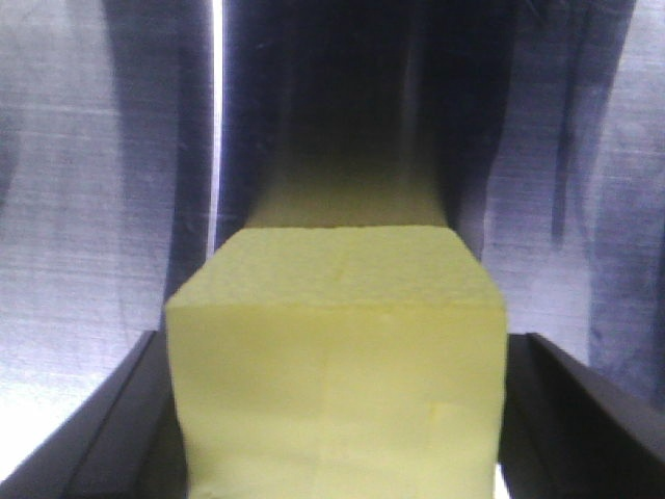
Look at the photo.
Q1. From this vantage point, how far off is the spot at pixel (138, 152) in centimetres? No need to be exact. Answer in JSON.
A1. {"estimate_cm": 14}

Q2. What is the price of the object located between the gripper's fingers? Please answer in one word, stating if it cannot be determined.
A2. Unknown

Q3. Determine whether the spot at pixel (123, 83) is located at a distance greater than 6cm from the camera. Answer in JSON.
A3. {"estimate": true}

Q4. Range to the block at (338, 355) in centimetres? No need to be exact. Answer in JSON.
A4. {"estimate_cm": 8}

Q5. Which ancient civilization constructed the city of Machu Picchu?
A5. The Inca civilization

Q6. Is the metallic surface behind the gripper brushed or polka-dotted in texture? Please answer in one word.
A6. Brushed

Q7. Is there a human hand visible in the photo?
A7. No, there is no human hand visible in the photo.

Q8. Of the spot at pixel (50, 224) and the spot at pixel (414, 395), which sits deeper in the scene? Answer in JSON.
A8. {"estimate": "spot at pixel (50, 224)"}

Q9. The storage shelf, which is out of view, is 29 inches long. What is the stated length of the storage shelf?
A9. 29 inches

